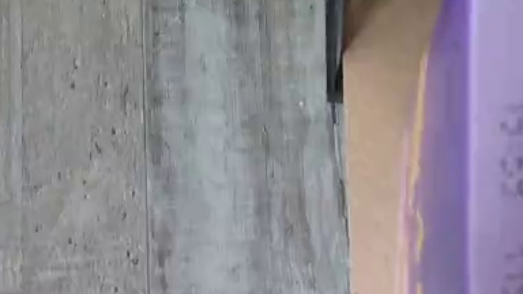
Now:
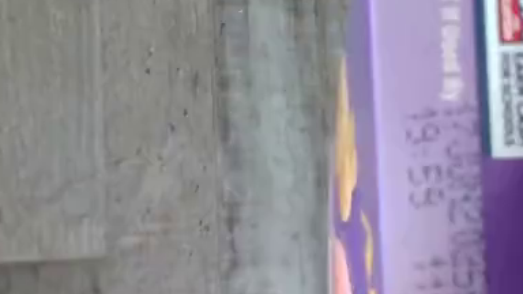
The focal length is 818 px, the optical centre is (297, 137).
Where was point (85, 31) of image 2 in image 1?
[4, 42]
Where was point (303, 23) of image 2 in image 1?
[245, 31]
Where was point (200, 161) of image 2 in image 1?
[129, 185]
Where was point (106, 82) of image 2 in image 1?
[27, 97]
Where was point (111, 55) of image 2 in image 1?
[32, 67]
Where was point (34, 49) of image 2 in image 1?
out of view
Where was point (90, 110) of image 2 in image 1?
[8, 129]
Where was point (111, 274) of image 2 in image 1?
out of view
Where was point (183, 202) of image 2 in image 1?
[108, 231]
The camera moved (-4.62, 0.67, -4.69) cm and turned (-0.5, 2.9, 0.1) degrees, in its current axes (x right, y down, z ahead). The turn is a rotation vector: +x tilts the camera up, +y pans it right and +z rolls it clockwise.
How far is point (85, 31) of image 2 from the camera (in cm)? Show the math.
Match in image 1: (4, 42)
Lens distortion: small
Corrected for the turn = (4, 42) rotated by (0.5, -2.9, -0.1) degrees = (-44, 33)
Parallax in x = -44 - 85 = -129 px
Pixels from centre = -44 - 297 = -341 px
Depth = (focal length * move right - pixels from centre * move ahead) / parallax = (818 * (-4.62) - (-341) * (-4.69)) / (-129) = (-3779.16 - 1599.29) / (-129) = -5378.45 / (-129) = 41.7 cm
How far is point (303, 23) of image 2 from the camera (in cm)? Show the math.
Match in image 1: (245, 31)
Lens distortion: small
Corrected for the turn = (245, 31) rotated by (0.5, -2.9, -0.1) degrees = (203, 23)
Parallax in x = 203 - 303 = -100 px
Pixels from centre = 203 - 297 = -94 px
Depth = (focal length * move right - pixels from centre * move ahead) / parallax = (818 * (-4.62) - (-94) * (-4.69)) / (-100) = (-3779.16 - 440.86) / (-100) = -4220.02 / (-100) = 42.2 cm
